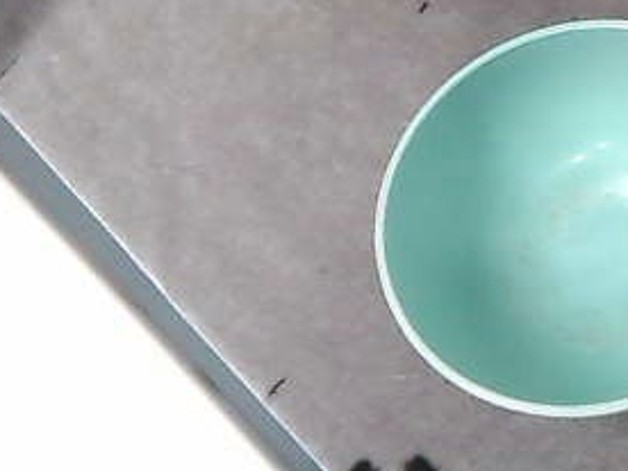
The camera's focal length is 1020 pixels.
<question>Of point <237, 53> and point <535, 310>, which is a longer way from the camera?</question>
<answer>Point <237, 53></answer>
<question>Of point <494, 438> and point <98, 89>, which is a longer way from the camera?</question>
<answer>Point <98, 89></answer>
<question>Of point <326, 344> and point <187, 112>, which is a longer way from the camera?</question>
<answer>Point <187, 112></answer>
<question>Report the depth value at point <203, 230>. In cm, please.</question>
<answer>40.8 cm</answer>
<question>Estimate the distance that separates point <326, 344> and point <187, 112>. In cm, please.</question>
<answer>12.5 cm</answer>
<question>Measure how far point <535, 310> and point <494, 438> are from each other. In cm, please.</question>
<answer>4.4 cm</answer>
